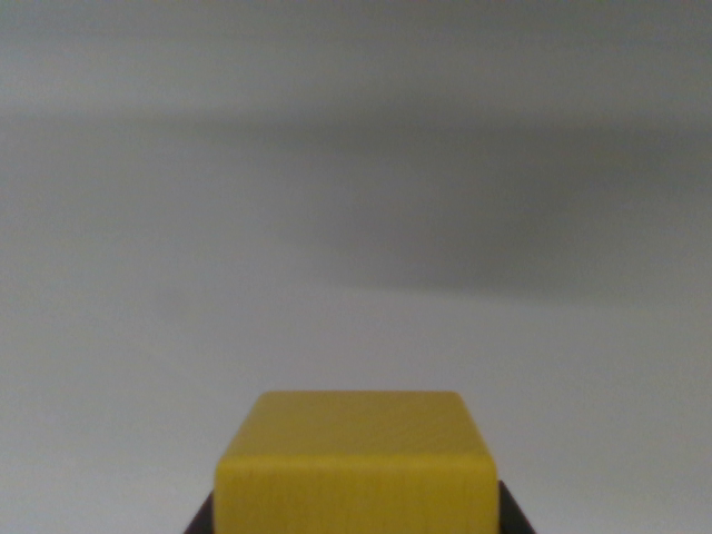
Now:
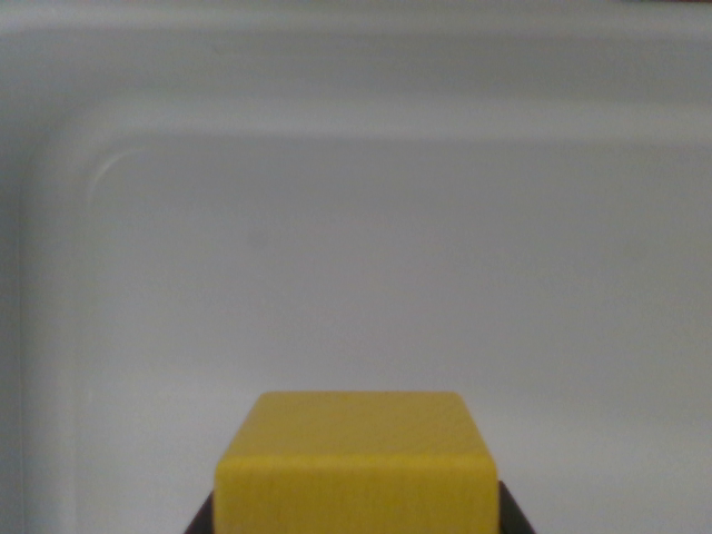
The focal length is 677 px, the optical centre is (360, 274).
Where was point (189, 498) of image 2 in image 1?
out of view
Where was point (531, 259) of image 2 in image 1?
[665, 343]
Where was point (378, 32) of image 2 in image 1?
out of view
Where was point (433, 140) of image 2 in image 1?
[489, 127]
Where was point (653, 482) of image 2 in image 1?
out of view
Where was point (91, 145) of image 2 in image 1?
out of view
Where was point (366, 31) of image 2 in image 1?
out of view
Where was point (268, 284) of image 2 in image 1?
[191, 384]
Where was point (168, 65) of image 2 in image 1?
out of view
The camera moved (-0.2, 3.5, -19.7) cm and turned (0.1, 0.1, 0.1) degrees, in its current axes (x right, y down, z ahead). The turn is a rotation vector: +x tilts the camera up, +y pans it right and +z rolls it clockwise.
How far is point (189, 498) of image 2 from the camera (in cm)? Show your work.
Same point in image 1: out of view, so can't triangulate
Estimated depth ≈ 46.6 cm
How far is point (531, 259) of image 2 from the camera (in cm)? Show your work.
Same point in image 1: (665, 343)
Lens distortion: small
Without the rotation = (665, 343) rotated by (-0.1, -0.1, -0.1) degrees = (664, 344)
Shift in x = 664 - 531 = 133 px
Pixels from centre = 664 - 360 = 304 px
Depth = (focal length * move right - pixels from centre * move ahead) / shift = (677 * (-0.2) - 304 * (-19.7)) / 133 = (-135.4 - (-5988.8)) / 133 = 5853.4 / 133 = 44.0 cm
